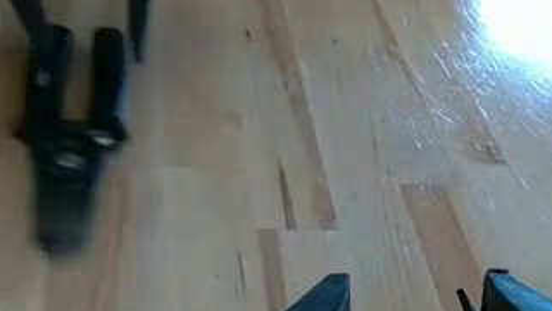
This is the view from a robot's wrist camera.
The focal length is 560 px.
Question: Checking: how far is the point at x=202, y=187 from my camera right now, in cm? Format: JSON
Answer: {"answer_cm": 29.6}

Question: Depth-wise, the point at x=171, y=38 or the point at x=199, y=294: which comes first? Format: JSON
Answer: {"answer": "point at x=199, y=294"}

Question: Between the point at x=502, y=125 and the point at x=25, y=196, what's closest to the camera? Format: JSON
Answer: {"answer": "point at x=25, y=196"}

